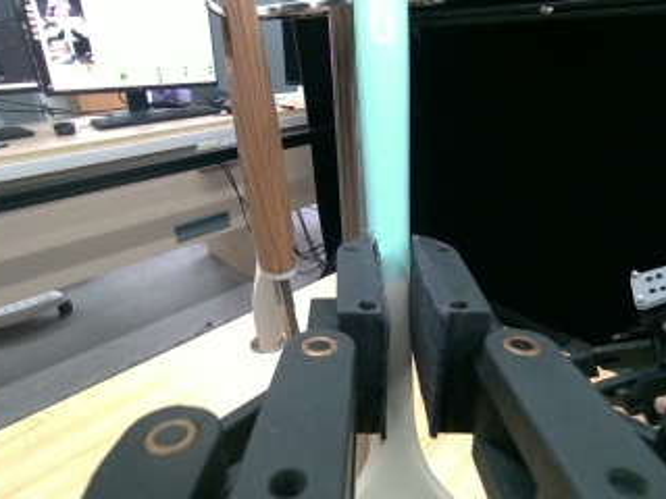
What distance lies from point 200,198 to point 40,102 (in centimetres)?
83.1

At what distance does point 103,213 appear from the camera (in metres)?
1.411

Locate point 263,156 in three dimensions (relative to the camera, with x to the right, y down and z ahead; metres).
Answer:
(-0.028, -0.037, 0.184)

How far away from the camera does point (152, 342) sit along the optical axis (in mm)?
1650

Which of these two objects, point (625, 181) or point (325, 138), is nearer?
point (625, 181)

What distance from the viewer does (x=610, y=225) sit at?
36.16 inches

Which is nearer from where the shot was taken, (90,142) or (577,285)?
(577,285)

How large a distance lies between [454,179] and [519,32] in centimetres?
37.8

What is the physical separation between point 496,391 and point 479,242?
1.181 meters

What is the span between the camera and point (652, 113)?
80.0 cm

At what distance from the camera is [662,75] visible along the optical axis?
30.29 inches

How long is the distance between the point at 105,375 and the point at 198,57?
4.030 ft

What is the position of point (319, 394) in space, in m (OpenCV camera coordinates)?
(-0.002, 0.020, 0.061)

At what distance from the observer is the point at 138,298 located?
1939 mm

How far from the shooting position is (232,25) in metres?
0.168

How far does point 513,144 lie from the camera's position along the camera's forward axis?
1032 mm

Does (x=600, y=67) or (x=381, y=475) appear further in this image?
(x=600, y=67)
